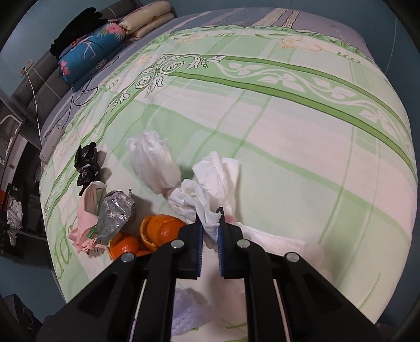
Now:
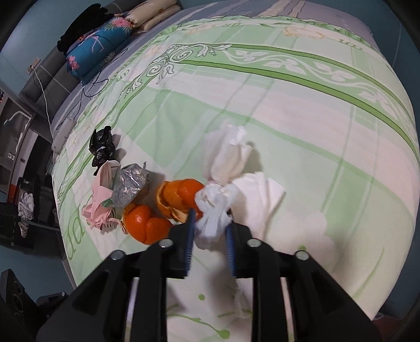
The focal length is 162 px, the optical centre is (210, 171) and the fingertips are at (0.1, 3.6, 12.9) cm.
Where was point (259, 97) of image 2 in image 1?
[254, 117]
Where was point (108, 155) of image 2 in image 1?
[94, 174]
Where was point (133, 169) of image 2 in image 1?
[118, 195]
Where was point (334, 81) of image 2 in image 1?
[334, 99]
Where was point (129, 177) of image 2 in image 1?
[114, 203]
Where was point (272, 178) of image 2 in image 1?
[270, 210]
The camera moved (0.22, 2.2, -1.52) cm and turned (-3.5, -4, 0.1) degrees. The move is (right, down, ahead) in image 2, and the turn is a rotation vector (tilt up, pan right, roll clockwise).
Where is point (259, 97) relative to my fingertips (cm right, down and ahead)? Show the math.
Same point in image 1: (254, 117)
Lens distortion: too large to triangulate
Depth by eye ≈ 20.8 cm
Right of the camera ≈ 7.1 cm
Down from the camera ≈ -10.5 cm
Offset = (right, down, depth) − fingertips = (7.1, -10.5, 20.8) − (0.1, 3.6, 12.9) = (7.0, -14.1, 7.9) cm
Between the fingers? no
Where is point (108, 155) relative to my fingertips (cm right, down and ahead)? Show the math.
Same point in image 1: (94, 174)
Lens distortion: too large to triangulate
Depth by eye ≈ 27.1 cm
Right of the camera ≈ -19.8 cm
Down from the camera ≈ -3.1 cm
Offset = (right, down, depth) − fingertips = (-19.8, -3.1, 27.1) − (0.1, 3.6, 12.9) = (-19.9, -6.7, 14.2) cm
Between the fingers? no
